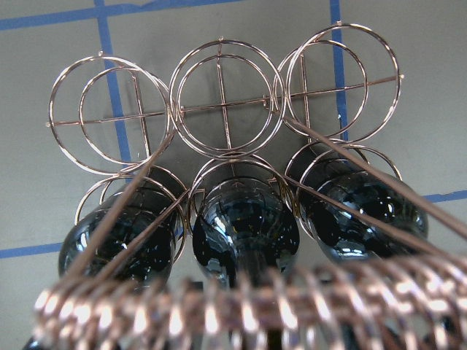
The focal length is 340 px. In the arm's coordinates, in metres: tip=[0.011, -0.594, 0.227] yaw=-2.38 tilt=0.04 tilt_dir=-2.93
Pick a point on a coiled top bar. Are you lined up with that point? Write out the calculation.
Coiled top bar: pixel (241, 309)
Where the gripper would land: (240, 205)
Error right in the image ≈ -0.010 m
Error up in the image ≈ 0.015 m (measured parallel to the ground, though from here the point appears below the landing spot)
Image right, in the arm's axes = (cos(yaw), sin(yaw)) = (cos(-2.38), sin(-2.38)) = (-0.724, -0.690)
Image up, in the arm's axes = (-sin(yaw), cos(yaw)) = (0.690, -0.724)
Move = error right * image right + error up * image up = -0.010 * (-0.724, -0.690) + 0.015 * (0.690, -0.724) = (0.018, -0.004) m
New position = tip + move = (0.011, -0.594) + (0.018, -0.004) = (0.029, -0.598) m
Length of the move = sqrt(0.018^2 + (-0.004)^2) = 0.018 m
Lined up (within 0.02 m)? 0.018 < 0.02, so yes
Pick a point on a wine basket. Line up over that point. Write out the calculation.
Wine basket: pixel (221, 100)
Where the gripper would land: (240, 205)
Error right in the image ≈ -0.018 m
Error up in the image ≈ 0.115 m
Image right, in the arm's axes = (cos(yaw), sin(yaw)) = (cos(-2.38), sin(-2.38)) = (-0.724, -0.690)
Image up, in the arm's axes = (-sin(yaw), cos(yaw)) = (0.690, -0.724)
Move = error right * image right + error up * image up = -0.018 * (-0.724, -0.690) + 0.115 * (0.690, -0.724) = (0.092, -0.071) m
New position = tip + move = (0.011, -0.594) + (0.092, -0.071) = (0.103, -0.665) m
Length of the move = sqrt(0.092^2 + (-0.071)^2) = 0.116 m
Lined up already (within 0.02 m)? 0.116 >= 0.02, so no
